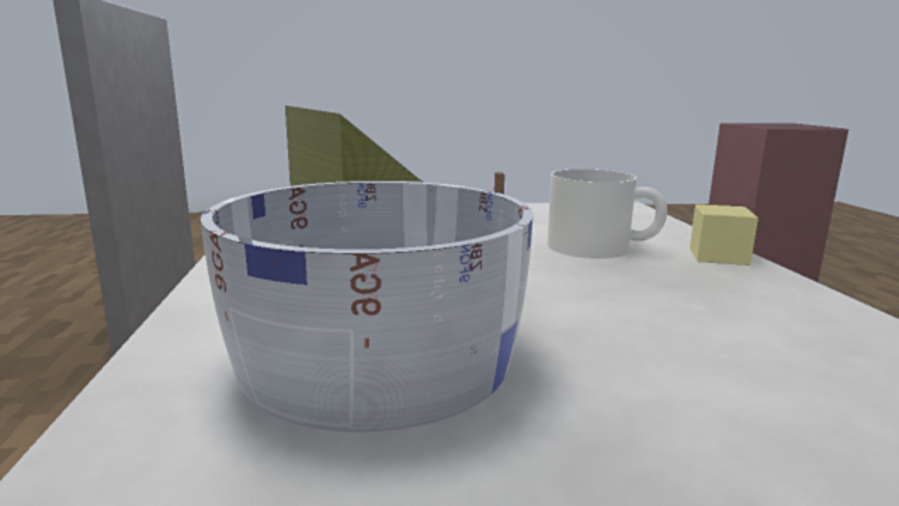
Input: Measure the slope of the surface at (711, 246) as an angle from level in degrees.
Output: 90 degrees
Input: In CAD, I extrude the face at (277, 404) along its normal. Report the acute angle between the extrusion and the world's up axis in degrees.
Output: 78 degrees
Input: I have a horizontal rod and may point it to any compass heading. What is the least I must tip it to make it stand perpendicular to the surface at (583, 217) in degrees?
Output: 0 degrees
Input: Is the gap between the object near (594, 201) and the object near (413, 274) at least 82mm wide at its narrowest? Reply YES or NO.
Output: YES
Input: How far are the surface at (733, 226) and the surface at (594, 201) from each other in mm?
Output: 121mm
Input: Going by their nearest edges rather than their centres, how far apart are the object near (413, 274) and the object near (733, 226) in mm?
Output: 242mm
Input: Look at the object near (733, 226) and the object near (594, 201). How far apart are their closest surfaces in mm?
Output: 29mm
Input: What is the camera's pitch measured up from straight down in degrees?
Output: 73 degrees
